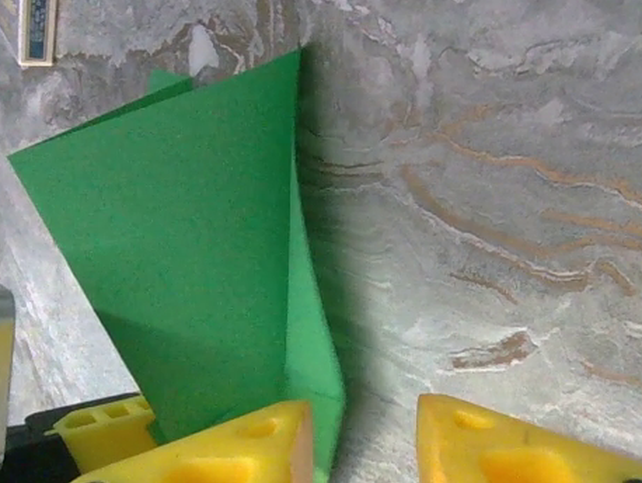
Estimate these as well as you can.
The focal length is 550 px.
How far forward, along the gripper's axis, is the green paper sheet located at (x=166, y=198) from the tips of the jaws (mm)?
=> roughly 59 millimetres
